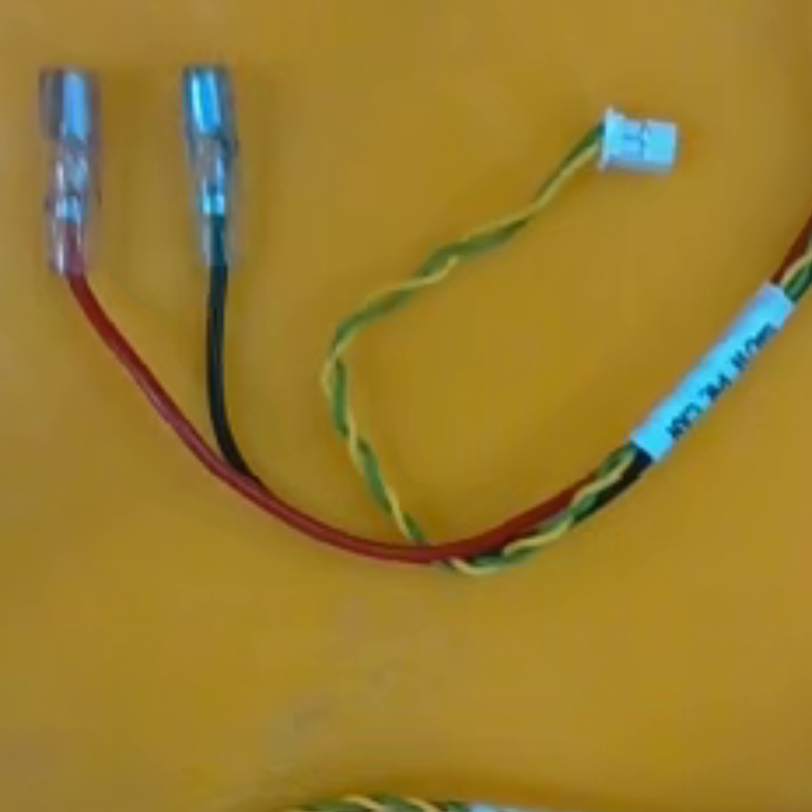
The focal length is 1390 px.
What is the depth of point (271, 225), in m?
0.158
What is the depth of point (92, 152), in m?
0.153
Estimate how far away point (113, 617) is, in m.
0.175
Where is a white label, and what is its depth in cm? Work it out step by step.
Position in the image: (768, 313)
Edges: (643, 454), (784, 294)
Size in the image = sqrt((784 - 643)^2 + (454 - 294)^2) = 213 px
Real size ≈ 2.4 cm
Distance = focal length * real size / size in the image = 1390 * 2.4 / 213 = 15.7 cm
